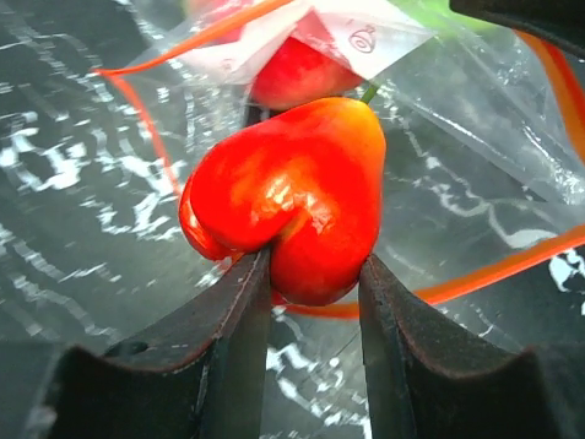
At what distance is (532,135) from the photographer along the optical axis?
27.6 centimetres

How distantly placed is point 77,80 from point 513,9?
0.217 meters

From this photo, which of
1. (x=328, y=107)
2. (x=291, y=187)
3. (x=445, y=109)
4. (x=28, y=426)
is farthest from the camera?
(x=445, y=109)

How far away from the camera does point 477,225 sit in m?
0.267

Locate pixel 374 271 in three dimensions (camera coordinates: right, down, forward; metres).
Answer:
(0.020, 0.013, 0.118)

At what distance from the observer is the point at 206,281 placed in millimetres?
252

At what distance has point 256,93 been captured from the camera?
23.3 centimetres

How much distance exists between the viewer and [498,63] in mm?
280

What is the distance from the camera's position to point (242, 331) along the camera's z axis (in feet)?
0.277

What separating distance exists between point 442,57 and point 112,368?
28.0cm

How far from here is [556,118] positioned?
0.279 meters

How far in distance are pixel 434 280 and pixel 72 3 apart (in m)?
0.250

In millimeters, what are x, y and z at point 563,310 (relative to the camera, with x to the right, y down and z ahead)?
(154, 52, 266)

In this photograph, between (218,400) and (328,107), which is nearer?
(218,400)

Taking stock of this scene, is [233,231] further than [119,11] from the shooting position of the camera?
No

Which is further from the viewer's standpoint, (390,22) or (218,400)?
(390,22)

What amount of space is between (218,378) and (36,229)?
0.220 m

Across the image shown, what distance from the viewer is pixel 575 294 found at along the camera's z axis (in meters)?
0.267

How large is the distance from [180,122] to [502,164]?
184mm

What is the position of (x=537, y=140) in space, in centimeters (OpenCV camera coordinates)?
(14.6, -4.7, 27.6)

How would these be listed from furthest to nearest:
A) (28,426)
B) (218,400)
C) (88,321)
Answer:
(88,321) > (218,400) > (28,426)

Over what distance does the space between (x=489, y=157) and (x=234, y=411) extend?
0.241m

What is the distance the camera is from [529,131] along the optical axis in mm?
276
